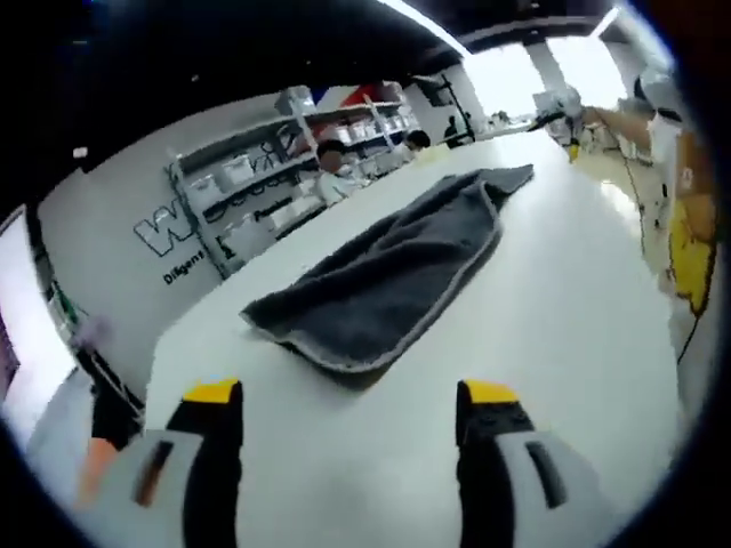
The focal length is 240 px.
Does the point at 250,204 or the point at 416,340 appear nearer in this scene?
the point at 416,340

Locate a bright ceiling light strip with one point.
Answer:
[426,24]

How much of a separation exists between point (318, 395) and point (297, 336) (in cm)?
6.9

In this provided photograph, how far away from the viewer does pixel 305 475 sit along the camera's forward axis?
0.434ft

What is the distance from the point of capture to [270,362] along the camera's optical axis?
0.946 ft

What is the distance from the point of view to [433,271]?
278mm

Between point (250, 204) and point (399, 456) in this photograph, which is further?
point (250, 204)

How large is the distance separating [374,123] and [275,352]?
14.829 feet

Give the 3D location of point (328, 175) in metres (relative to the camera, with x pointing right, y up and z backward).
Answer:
(-0.293, 0.893, -2.013)

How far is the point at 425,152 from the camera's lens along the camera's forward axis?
1.590 meters

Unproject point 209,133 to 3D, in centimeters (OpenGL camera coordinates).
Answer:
(-192.3, 180.5, -220.8)

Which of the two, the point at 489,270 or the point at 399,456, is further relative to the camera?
the point at 489,270

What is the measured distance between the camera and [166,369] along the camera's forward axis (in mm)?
436

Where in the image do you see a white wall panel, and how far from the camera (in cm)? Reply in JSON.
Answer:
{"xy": [171, 246], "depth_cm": 199.5}

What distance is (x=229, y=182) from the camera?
6.235ft

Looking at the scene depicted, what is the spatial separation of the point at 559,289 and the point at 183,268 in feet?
9.395

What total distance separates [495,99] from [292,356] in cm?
667.9

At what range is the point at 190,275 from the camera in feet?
7.082

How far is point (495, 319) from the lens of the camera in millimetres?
189
